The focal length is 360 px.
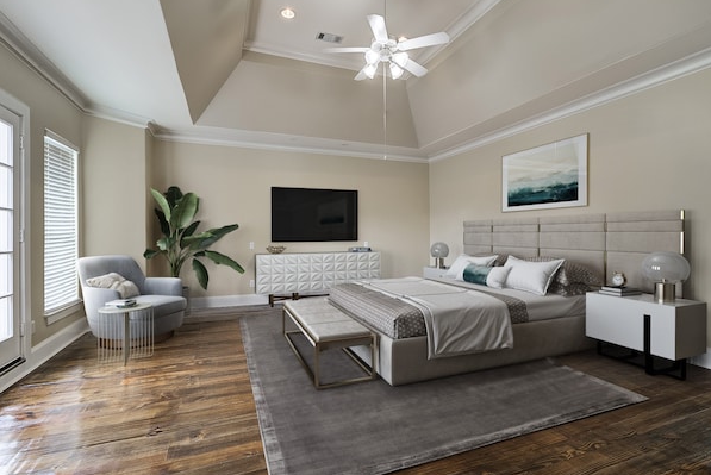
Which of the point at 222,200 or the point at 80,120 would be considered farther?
the point at 222,200

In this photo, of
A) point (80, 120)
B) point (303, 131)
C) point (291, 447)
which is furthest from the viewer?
point (303, 131)

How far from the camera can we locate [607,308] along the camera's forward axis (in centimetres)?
333

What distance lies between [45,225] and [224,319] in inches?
88.9

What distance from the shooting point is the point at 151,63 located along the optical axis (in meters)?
3.24

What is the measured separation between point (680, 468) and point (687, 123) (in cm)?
293

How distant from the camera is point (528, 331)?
3.27 meters

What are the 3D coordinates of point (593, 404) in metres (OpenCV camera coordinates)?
(1.68, 1.17, 2.49)

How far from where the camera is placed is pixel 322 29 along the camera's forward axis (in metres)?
4.06

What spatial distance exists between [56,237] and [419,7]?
4.47 m

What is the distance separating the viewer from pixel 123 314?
3.58m

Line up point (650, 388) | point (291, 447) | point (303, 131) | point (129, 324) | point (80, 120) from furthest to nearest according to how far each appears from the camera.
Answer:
point (303, 131) → point (80, 120) → point (129, 324) → point (650, 388) → point (291, 447)

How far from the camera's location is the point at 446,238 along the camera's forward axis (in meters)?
6.63

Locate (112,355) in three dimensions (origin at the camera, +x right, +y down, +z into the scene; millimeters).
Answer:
(-2415, 1173, 3593)

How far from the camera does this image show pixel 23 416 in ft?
7.87

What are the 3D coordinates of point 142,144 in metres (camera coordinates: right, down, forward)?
(-2.85, -1.24, 4.84)

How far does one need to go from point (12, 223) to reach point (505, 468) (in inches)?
156

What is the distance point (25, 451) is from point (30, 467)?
196 mm

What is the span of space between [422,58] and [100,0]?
350 centimetres

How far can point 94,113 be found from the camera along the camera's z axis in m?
4.48

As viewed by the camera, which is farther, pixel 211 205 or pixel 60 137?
pixel 211 205

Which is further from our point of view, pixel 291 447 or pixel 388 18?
pixel 388 18

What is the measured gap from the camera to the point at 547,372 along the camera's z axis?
3.08 meters
